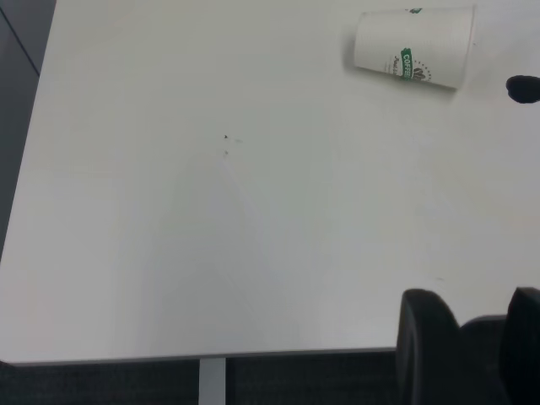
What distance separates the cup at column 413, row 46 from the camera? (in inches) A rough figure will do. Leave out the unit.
21
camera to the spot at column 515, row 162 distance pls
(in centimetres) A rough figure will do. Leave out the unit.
54
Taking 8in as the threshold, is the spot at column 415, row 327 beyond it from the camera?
Nope.
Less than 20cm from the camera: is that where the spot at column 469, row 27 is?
Nope.
